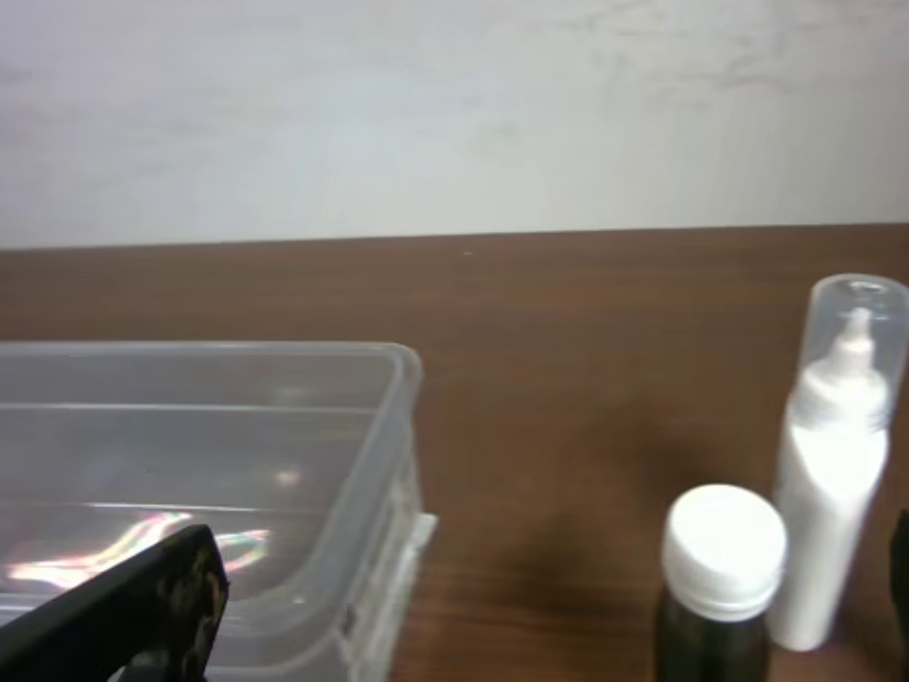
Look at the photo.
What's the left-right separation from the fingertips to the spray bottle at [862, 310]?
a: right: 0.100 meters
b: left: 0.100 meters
a
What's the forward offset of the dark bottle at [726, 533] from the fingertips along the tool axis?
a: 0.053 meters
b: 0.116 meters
a
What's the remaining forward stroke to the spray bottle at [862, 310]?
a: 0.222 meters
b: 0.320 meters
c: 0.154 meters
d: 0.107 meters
d
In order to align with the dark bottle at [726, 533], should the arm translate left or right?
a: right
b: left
a
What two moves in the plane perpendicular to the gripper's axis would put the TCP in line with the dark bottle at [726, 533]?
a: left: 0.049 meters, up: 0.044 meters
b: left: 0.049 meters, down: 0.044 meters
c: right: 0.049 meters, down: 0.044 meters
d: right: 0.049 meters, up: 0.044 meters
c
